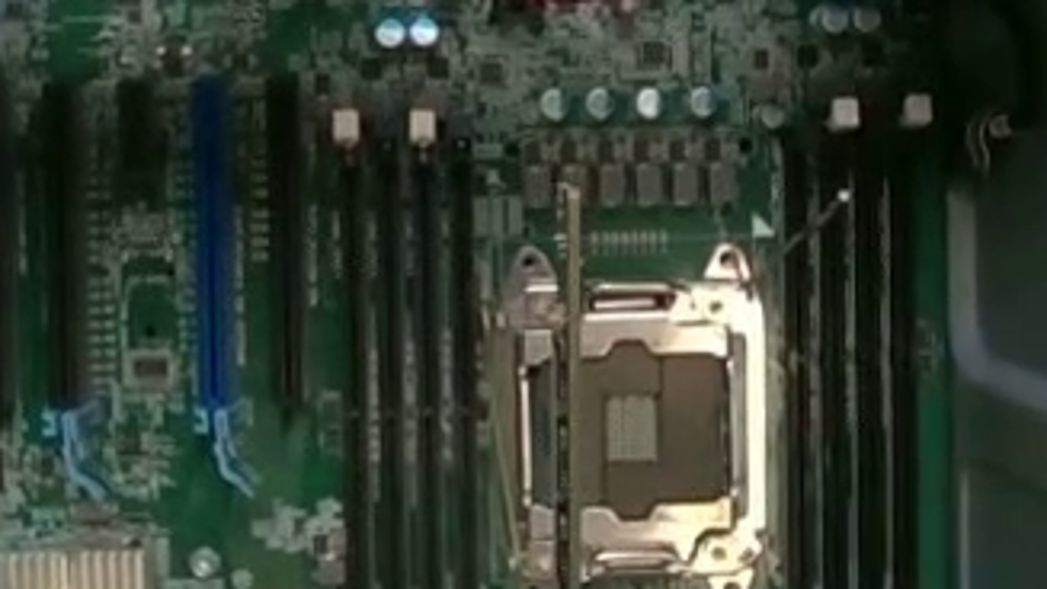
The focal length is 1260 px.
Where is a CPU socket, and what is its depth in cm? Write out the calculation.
Pixel: (657, 446)
Edge pixels: (632, 283), (632, 574)
Apparent size = 574 - 283 = 291 px
Physical size: about 8.3 cm
Depth = focal length * physical size / apparent size = 1260 * 8.3 / 291 = 35.9 cm
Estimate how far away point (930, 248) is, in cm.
36.2
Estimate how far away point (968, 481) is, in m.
0.35
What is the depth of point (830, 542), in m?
0.36
